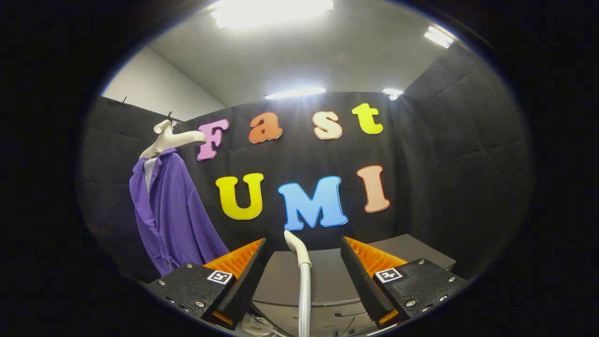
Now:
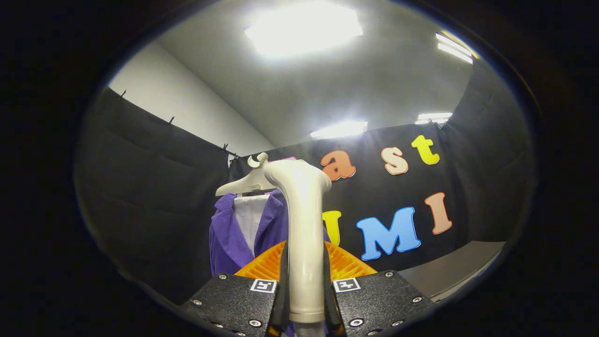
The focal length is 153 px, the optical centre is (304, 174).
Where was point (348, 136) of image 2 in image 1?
[283, 99]
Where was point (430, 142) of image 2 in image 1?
[375, 111]
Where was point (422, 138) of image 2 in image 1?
[366, 106]
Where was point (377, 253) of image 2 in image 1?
[299, 224]
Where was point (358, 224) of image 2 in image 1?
[280, 190]
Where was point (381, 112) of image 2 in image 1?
[343, 81]
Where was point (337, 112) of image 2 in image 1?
[295, 77]
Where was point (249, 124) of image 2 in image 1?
[205, 89]
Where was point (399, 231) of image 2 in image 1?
[322, 202]
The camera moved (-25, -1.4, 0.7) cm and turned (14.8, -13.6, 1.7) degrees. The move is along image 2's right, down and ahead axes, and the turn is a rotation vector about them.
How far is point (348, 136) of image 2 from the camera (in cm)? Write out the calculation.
In image 1: (283, 99)
Lens distortion: too large to triangulate
Depth ≈ 110.2 cm
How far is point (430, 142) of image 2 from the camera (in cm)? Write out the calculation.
In image 1: (375, 111)
Lens distortion: too large to triangulate
Depth ≈ 84.3 cm
